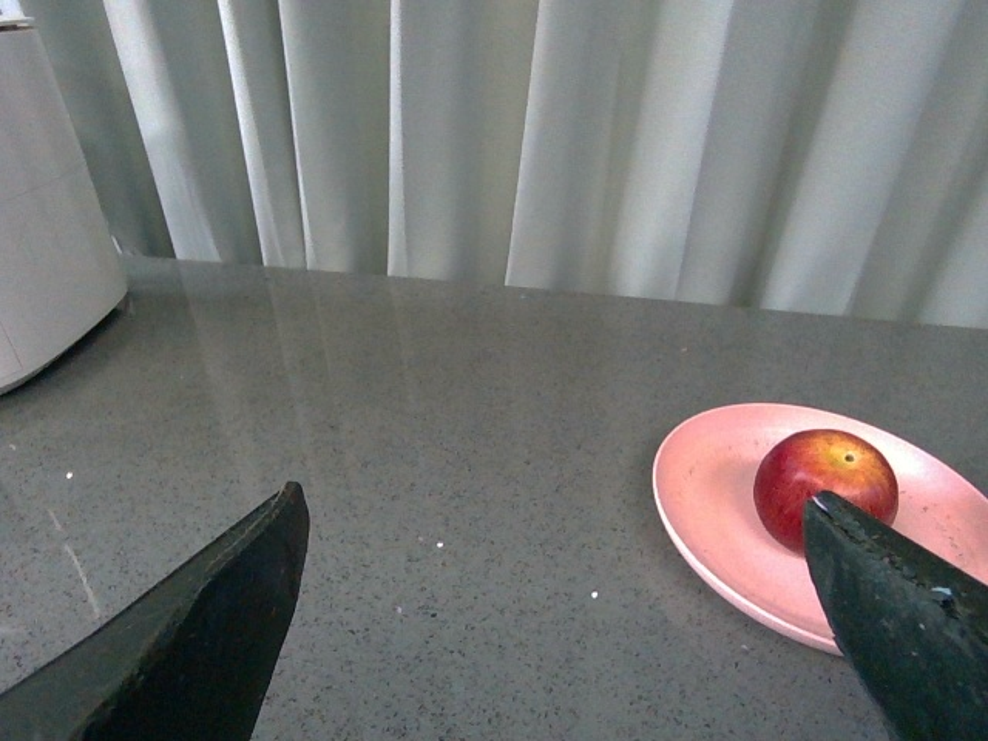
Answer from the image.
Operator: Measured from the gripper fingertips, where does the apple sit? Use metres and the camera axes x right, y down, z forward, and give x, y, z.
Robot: (0.186, 0.029, 0.274)
